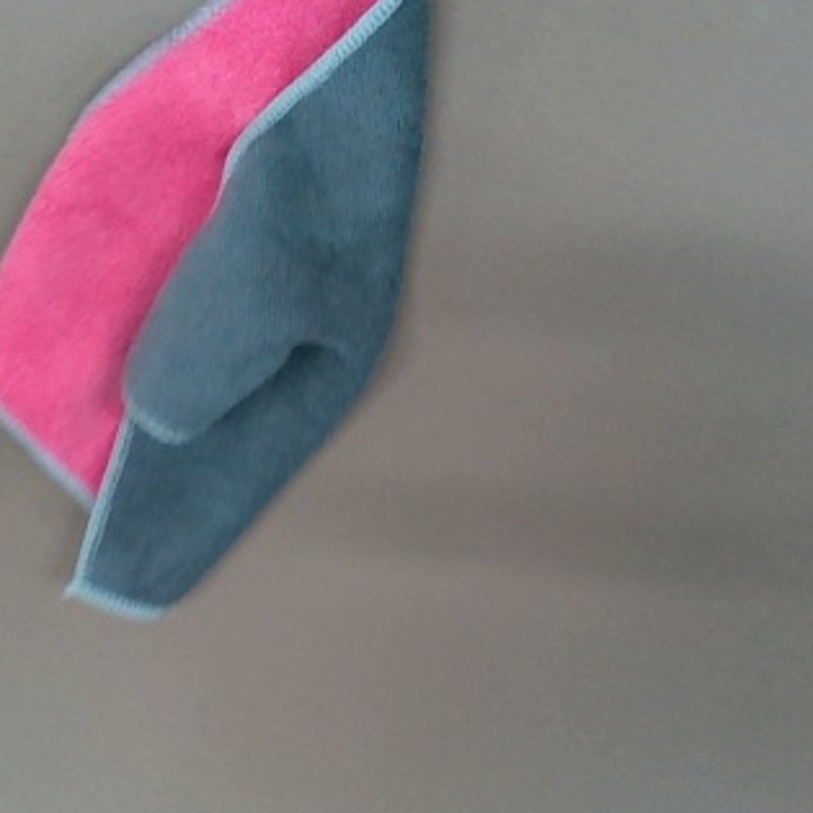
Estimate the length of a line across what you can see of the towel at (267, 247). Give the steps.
Actual span: about 13.4 cm
Opposite edges: (66, 142), (393, 313)
Apparent span = sqrt((393 - 66)^2 + (313 - 142)^2) = 369 px
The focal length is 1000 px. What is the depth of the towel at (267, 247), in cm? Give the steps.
Depth = focal length * actual span / apparent span = 1000 * 13.4 / 369 = 36.3 cm
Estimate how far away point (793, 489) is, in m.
0.420
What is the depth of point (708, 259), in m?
0.381
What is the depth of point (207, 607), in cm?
44.9
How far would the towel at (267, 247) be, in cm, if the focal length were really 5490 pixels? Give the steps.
Depth = focal length * actual span / apparent span = 5490 * 13.4 / 369 = 199.4 cm
